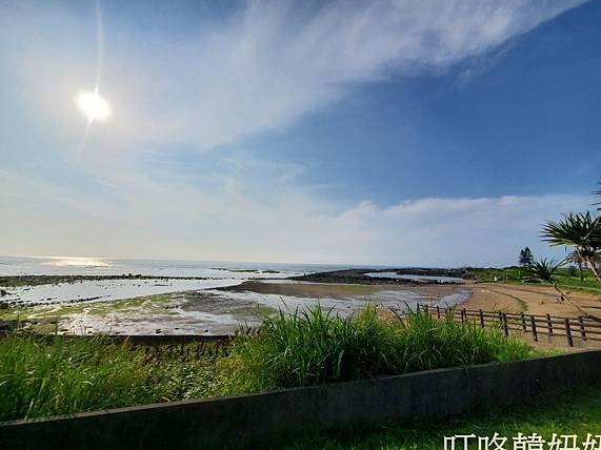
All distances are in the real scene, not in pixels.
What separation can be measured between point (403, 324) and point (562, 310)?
2548cm

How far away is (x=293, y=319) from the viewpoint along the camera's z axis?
5.40 m

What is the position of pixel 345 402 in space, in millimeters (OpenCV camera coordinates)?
(580, 2293, 4212)

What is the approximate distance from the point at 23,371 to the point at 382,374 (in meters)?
4.38

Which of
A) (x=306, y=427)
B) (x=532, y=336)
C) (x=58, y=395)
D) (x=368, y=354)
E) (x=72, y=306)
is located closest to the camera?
(x=58, y=395)

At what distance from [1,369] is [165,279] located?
62674 millimetres

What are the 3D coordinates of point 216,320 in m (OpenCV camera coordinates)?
(-5.12, 5.86, 19.95)

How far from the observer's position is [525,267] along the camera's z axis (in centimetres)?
659

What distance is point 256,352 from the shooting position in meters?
4.92

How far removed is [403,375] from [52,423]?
403 centimetres

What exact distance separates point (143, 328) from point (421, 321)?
15.0 metres

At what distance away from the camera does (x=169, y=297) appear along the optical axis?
3054cm

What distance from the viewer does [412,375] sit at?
457cm

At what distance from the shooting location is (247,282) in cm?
5433

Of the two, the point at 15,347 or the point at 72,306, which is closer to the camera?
the point at 15,347

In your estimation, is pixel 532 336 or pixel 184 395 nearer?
pixel 184 395

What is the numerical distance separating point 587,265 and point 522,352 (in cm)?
207

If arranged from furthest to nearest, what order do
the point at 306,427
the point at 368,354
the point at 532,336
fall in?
the point at 532,336, the point at 368,354, the point at 306,427

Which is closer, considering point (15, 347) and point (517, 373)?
point (15, 347)

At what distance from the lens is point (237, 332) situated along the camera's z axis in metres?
6.13

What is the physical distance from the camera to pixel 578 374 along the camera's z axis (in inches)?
234

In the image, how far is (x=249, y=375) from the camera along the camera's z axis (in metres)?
4.64

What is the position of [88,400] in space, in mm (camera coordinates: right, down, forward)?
(-2335, 1946, 3602)
